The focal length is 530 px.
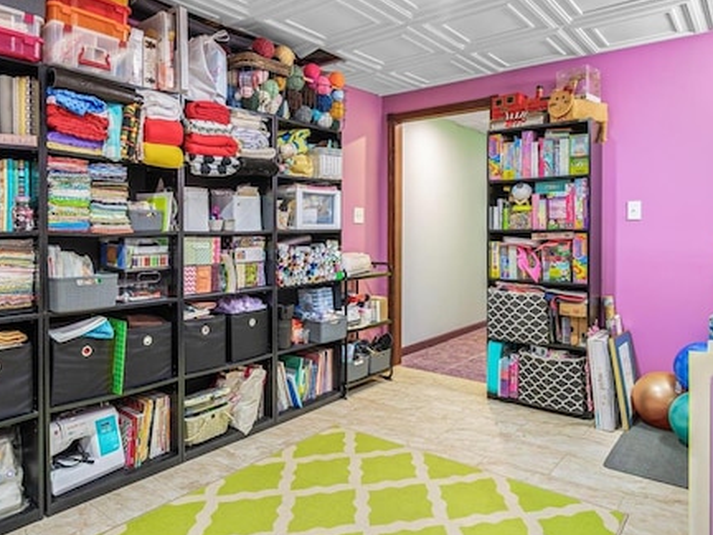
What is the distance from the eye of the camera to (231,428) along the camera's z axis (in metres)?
3.32

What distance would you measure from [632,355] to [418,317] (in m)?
2.16

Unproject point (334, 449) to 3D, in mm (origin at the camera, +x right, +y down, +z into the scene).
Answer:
(-141, 1057, 3184)

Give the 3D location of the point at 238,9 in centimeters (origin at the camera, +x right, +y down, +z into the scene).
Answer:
(-69, -151, 298)

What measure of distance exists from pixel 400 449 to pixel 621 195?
2.41m

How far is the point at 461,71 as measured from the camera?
434 cm

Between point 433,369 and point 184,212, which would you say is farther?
point 433,369

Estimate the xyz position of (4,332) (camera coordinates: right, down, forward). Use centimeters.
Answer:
(-156, 29, 224)

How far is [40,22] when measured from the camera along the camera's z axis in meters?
2.17

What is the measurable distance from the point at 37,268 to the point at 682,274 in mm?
3944

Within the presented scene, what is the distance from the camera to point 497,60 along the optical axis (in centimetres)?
406

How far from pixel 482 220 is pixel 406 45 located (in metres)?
3.84

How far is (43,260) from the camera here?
7.52 ft

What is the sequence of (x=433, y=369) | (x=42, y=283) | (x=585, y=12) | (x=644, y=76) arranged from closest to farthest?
(x=42, y=283) < (x=585, y=12) < (x=644, y=76) < (x=433, y=369)

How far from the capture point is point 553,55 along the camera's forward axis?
13.2 feet

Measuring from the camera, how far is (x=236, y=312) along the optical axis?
324 cm

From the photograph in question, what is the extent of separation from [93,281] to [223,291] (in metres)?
0.87

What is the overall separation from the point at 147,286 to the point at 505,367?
267 centimetres

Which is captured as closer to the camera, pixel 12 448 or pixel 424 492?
pixel 12 448

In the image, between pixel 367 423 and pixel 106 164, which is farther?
pixel 367 423

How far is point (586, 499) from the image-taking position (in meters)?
2.75

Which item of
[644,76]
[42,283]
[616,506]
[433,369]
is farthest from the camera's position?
[433,369]

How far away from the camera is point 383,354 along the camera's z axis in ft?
15.0
